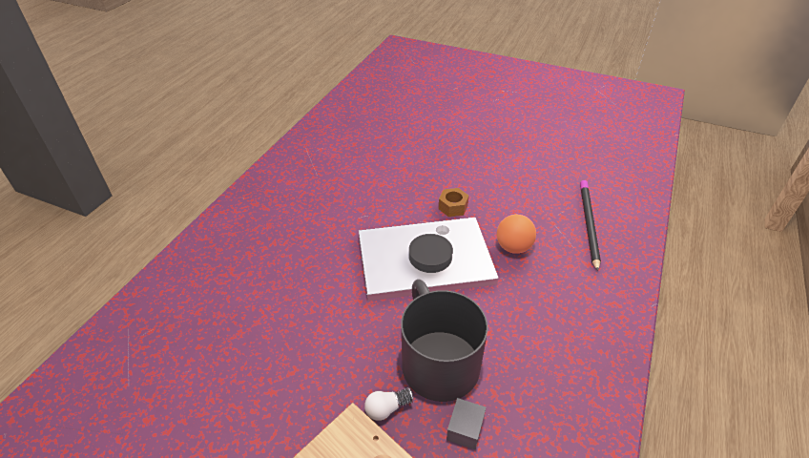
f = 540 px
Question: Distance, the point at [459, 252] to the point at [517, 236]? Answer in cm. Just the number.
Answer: 6.5

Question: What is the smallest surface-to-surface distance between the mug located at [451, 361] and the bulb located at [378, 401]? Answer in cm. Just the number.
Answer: 0.7

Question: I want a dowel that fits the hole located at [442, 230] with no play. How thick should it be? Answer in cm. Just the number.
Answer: 1.6

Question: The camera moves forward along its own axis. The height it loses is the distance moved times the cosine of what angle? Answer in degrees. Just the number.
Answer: 46

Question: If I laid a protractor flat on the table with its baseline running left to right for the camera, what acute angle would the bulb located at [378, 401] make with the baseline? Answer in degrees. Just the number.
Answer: 20

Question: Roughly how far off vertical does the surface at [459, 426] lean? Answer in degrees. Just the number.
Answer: 90

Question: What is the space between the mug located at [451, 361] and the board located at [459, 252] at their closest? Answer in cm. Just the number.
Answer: 2.5

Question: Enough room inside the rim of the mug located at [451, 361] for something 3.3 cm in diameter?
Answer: yes

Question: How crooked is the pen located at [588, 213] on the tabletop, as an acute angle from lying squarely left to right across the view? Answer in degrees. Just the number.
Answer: 82

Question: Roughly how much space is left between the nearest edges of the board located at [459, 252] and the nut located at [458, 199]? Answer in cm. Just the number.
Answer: 1.6

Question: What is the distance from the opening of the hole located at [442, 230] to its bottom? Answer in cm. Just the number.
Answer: 0.9

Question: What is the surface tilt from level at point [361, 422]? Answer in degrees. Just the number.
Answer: 0

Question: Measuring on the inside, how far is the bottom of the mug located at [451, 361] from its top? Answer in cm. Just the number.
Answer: 6.1

